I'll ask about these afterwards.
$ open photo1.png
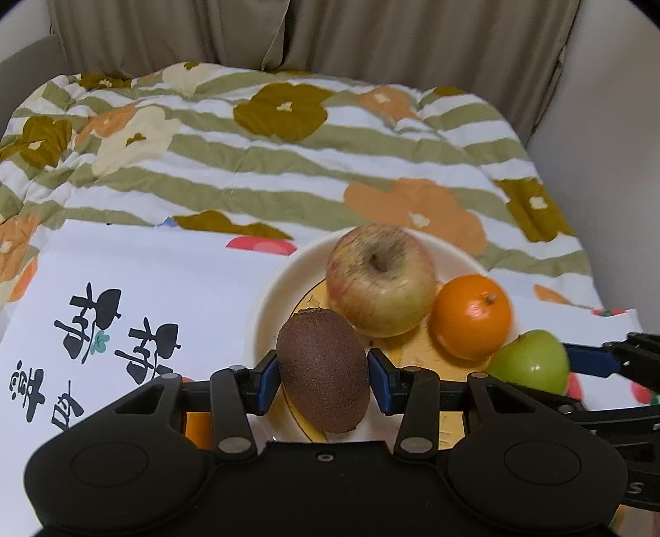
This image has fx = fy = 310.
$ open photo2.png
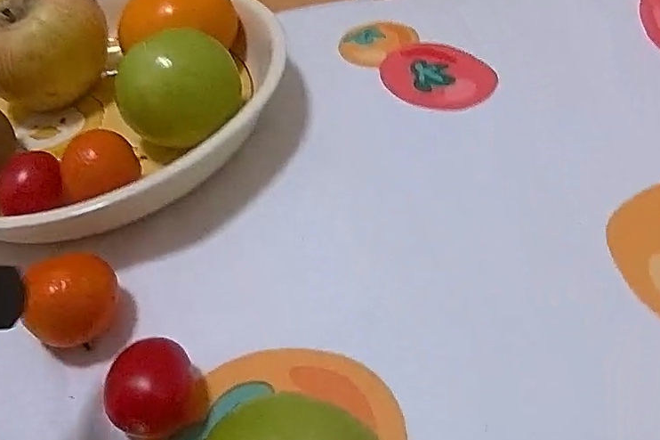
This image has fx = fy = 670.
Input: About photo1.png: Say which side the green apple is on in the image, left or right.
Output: right
